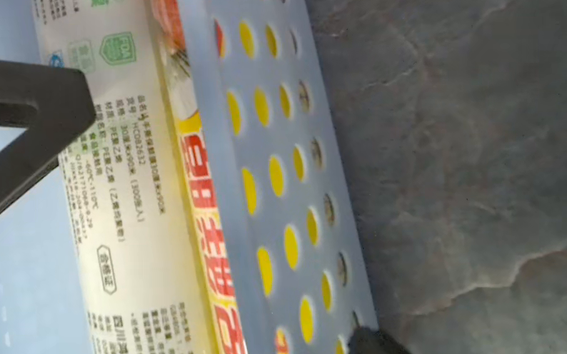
| sensor-to-pixel 385,73 distance | 15 centimetres |
| pixel 285,263/pixel 212,253 farther from lens | Pixel 212,253 |
| depth to pixel 398,319 | 17 centimetres |
| pixel 446,16 distance to camera | 14 centimetres |
| camera range to pixel 196,218 | 14 centimetres |
| pixel 225,313 z distance from camera | 14 centimetres |
